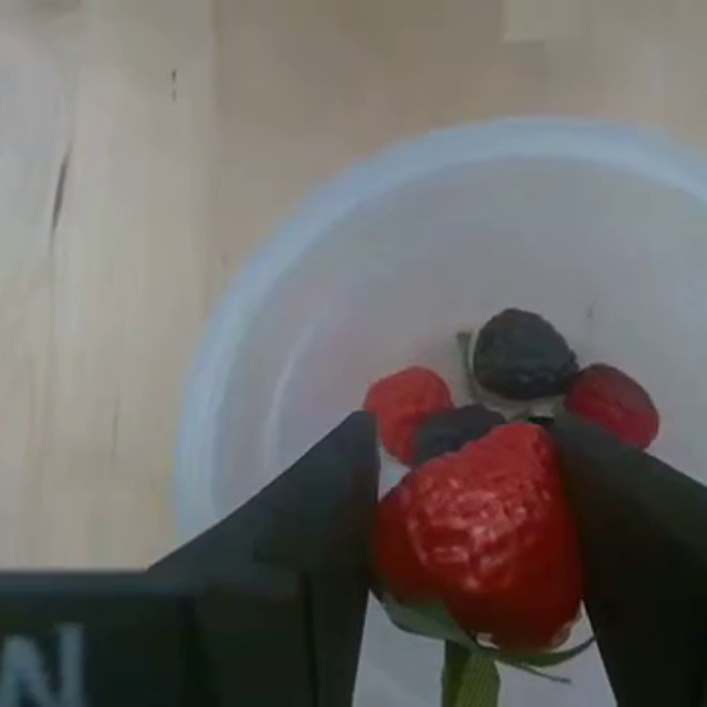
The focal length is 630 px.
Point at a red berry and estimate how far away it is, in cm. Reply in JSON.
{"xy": [474, 541], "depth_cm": 8.3}
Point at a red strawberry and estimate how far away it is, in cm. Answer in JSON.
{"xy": [609, 401], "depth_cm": 14.9}
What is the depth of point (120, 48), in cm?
20.3
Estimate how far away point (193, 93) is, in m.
0.20
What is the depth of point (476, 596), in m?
0.08
